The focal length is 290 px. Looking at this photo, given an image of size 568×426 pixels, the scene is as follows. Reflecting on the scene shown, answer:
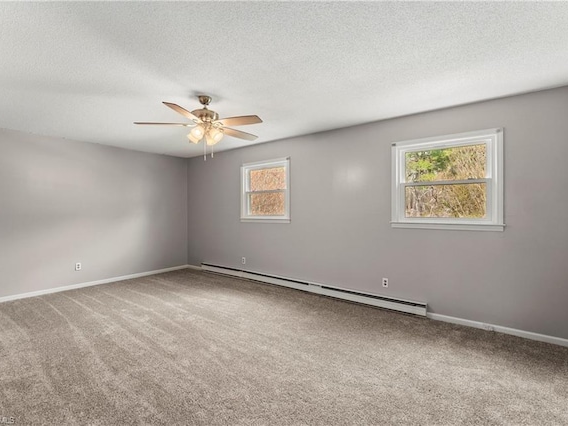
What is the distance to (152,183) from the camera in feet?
19.7

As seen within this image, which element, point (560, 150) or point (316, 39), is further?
point (560, 150)

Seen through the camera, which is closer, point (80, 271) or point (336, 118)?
point (336, 118)

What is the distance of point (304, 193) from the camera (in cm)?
468

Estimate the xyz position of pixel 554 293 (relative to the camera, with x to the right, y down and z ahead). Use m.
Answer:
(2.60, 0.77, 2.74)

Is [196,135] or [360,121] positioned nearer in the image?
[196,135]

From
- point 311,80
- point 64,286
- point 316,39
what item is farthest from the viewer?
point 64,286

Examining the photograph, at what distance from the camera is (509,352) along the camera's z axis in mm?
2559

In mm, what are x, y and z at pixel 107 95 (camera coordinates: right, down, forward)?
(-1793, -1197, 3031)

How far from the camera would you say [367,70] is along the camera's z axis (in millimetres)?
2455

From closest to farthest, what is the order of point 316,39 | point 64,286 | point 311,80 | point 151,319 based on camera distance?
point 316,39 < point 311,80 < point 151,319 < point 64,286

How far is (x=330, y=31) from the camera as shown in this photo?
1.92 meters

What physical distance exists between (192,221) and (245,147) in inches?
85.0

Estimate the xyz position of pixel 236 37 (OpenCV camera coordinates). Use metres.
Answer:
(-0.32, -1.20, 2.00)

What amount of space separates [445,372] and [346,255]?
6.78 feet

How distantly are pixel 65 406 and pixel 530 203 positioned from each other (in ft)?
13.7

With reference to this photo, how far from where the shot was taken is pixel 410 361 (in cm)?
243

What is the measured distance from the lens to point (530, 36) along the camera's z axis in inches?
76.1

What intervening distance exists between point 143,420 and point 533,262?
3.56 m

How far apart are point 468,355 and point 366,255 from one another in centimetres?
168

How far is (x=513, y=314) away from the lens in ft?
9.61

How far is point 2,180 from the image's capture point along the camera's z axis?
4.27 m

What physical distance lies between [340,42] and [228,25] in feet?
2.53
